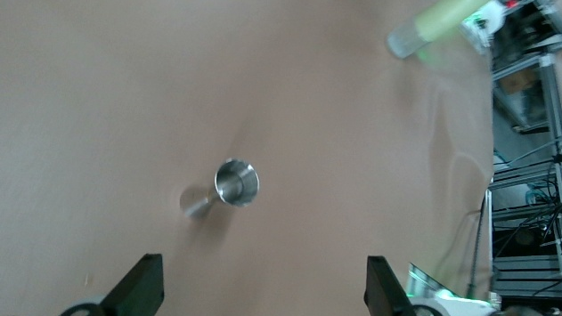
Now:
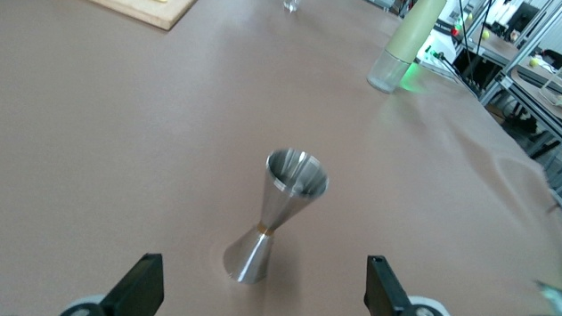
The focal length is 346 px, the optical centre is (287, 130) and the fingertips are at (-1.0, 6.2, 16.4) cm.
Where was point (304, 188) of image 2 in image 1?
[236, 195]
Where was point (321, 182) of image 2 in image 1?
[252, 191]
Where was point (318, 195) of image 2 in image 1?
[244, 203]
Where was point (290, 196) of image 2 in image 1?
[225, 200]
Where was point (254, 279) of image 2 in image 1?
[196, 217]
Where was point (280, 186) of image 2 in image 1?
[218, 190]
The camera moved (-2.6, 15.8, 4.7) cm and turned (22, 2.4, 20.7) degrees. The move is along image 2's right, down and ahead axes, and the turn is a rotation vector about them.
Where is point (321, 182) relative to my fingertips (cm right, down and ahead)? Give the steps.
Same point in image 1: (252, 191)
Lens distortion: small
Without the rotation = (252, 191) rotated by (-22, -2.4, -20.7) degrees = (285, 357)
Disparity in y = 357 - 182 = 175 px
Pixels from centre = 357 - 130 = 227 px
Depth = (focal length × move down - pixels from centre × move ahead) / disparity = (346 × 15.8 - 227 × 4.7) / 175 = (5466.8 - 1066.9) / 175 = 4399.9 / 175 = 25.1 cm
Right of the camera = (x - centre x) × depth / focal length = (321 - 287) × 25.1 / 346 = 2.5 cm
Down from the camera = (y - centre y) × depth / focal length = (182 - 130) × 25.1 / 346 = 3.8 cm
From the fingertips = (right, down, depth) - fingertips = (2.5, 3.8, 25.1) - (-1.0, 6.2, 16.4) = (3.5, -2.4, 8.7) cm
Between the fingers? no
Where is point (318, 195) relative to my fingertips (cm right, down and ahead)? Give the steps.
Same point in image 1: (244, 203)
Lens distortion: small
Without the rotation = (244, 203) rotated by (-22, -2.4, -20.7) degrees = (281, 377)
Disparity in y = 377 - 195 = 182 px
Pixels from centre = 377 - 130 = 247 px
Depth = (focal length × move down - pixels from centre × move ahead) / disparity = (346 × 15.8 - 247 × 4.7) / 182 = (5466.8 - 1160.9) / 182 = 4305.9 / 182 = 23.7 cm
Right of the camera = (x - centre x) × depth / focal length = (318 - 287) × 23.7 / 346 = 2.1 cm
Down from the camera = (y - centre y) × depth / focal length = (195 - 130) × 23.7 / 346 = 4.5 cm
From the fingertips = (right, down, depth) - fingertips = (2.1, 4.5, 23.7) - (-1.0, 6.2, 16.4) = (3.1, -1.7, 7.3) cm
Between the fingers? no
